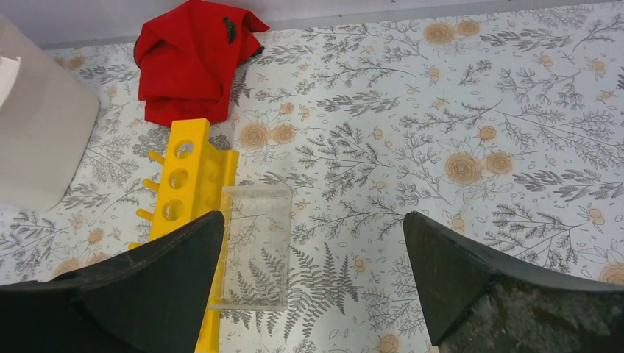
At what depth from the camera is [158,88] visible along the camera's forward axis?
1.353 ft

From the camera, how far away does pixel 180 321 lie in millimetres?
103

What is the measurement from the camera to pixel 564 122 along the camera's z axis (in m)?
0.37

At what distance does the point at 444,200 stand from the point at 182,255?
31.7 cm

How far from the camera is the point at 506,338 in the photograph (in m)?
0.07

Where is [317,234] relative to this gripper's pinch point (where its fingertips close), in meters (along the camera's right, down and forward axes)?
(0.004, 0.044, 0.215)

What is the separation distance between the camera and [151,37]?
1.398 feet

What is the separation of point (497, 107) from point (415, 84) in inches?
4.07

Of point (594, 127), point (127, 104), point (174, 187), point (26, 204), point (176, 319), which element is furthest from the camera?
point (127, 104)

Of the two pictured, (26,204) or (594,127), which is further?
(26,204)

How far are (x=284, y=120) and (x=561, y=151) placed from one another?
331 mm

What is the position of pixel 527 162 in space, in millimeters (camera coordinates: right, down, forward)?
(243, -21, 360)

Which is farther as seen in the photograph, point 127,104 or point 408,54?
point 127,104

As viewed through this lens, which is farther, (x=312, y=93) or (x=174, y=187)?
(x=312, y=93)

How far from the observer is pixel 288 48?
0.47 meters

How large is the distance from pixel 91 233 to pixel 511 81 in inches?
22.36

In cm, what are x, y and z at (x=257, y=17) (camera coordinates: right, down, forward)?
(-8.7, -24.9, 48.4)

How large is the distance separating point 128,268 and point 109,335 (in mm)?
17

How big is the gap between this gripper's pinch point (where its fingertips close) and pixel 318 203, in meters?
0.23

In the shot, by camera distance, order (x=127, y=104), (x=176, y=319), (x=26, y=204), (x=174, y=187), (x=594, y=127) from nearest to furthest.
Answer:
(x=176, y=319) < (x=174, y=187) < (x=594, y=127) < (x=26, y=204) < (x=127, y=104)

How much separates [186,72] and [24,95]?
0.576 feet

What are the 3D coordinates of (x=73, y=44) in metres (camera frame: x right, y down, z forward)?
(-0.413, -0.232, 0.537)

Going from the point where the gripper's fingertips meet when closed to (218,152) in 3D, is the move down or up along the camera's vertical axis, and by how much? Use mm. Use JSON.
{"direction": "up", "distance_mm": 52}

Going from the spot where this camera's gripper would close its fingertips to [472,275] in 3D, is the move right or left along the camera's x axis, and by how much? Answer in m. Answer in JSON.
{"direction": "right", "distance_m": 0.043}

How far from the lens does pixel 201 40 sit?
411 millimetres

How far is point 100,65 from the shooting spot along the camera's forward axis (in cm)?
50.9

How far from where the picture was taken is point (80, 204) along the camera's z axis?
423 millimetres
